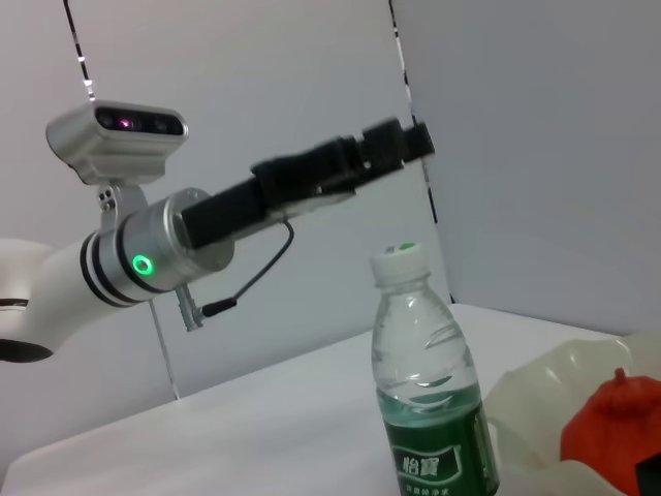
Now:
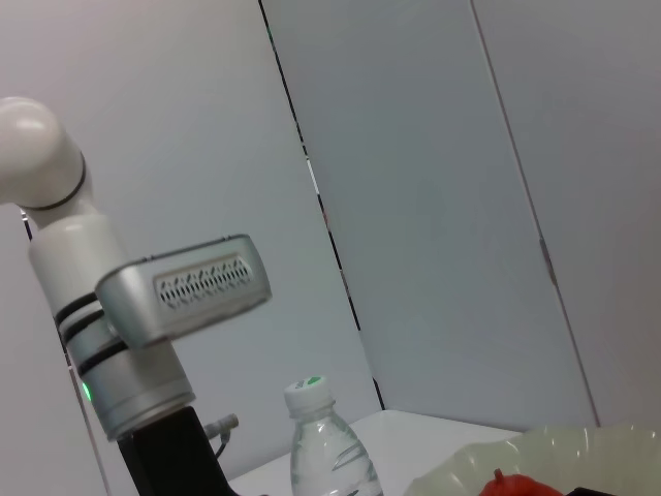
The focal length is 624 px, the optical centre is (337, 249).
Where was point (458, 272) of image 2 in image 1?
[564, 153]
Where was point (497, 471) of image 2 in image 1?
[619, 370]
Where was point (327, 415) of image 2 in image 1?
[419, 289]
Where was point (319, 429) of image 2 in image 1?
[410, 303]
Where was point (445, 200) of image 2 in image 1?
[559, 66]
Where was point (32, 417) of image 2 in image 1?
hidden
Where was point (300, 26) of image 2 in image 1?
out of view
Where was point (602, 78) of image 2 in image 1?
out of view
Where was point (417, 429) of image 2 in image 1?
[495, 326]
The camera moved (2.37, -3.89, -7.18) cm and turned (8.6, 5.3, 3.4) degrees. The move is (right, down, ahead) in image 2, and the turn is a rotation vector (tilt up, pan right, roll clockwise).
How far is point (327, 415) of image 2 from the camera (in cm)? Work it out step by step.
Same point in image 1: (419, 289)
Lens distortion: small
Without the rotation = (419, 289) rotated by (-8.6, -5.3, -3.4) degrees = (367, 381)
Shift in x = 367 - 327 = 40 px
Pixels from centre = 367 - 337 = 30 px
Depth = (focal length * move right - pixels from centre * move ahead) / shift = (624 * 2.37 - 30 * (-7.18)) / 40 = (1478.88 - (-215.4)) / 40 = 1694.28 / 40 = 42.4 cm
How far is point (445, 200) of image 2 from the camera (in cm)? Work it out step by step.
Same point in image 1: (559, 66)
Lens distortion: small
Without the rotation = (559, 66) rotated by (-8.6, -5.3, -3.4) degrees = (482, 157)
Shift in y = 157 - 200 = -43 px
Pixels from centre = 157 - 249 = -92 px
Depth = (focal length * move down - pixels from centre * move ahead) / shift = (624 * (-3.89) - (-92) * (-7.18)) / (-43) = (-2427.36 - 660.56) / (-43) = -3087.92 / (-43) = 71.8 cm
